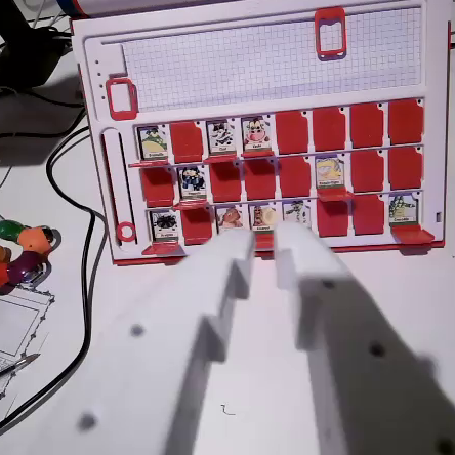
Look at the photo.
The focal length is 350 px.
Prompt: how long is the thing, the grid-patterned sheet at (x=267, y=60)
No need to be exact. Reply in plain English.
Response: It comes to about 240 millimeters.

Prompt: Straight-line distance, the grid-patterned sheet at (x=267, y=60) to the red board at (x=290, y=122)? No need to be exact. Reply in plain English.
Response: Close to 54 millimeters.

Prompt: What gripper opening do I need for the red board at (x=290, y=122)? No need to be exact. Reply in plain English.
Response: 26 millimeters wide.

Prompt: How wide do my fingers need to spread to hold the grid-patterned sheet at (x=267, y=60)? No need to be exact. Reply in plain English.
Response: Around 58 millimeters, I'd say.

